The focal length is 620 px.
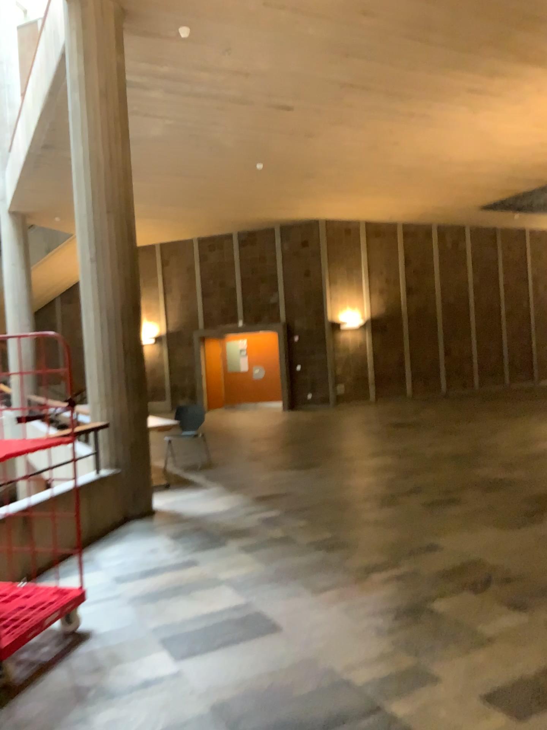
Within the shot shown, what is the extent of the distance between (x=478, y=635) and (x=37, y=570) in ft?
9.03

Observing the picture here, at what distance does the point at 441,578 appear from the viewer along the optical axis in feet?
12.4

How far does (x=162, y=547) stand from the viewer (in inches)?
184

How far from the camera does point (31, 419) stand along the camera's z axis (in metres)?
3.50

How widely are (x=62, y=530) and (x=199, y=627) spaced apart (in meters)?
0.94

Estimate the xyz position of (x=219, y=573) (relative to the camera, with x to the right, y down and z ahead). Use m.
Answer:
(-0.37, 1.40, 4.11)

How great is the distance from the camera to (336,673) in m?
2.76

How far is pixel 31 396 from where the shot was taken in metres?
3.54

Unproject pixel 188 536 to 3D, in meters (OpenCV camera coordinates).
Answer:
(-0.69, 1.39, 4.93)

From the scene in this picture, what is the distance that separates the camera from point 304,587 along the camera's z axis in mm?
3781

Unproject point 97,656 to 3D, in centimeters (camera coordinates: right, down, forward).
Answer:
(-88, 145, 306)

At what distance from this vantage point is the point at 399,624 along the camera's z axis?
3.20 metres

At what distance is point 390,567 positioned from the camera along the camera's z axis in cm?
403

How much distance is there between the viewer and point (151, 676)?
111 inches
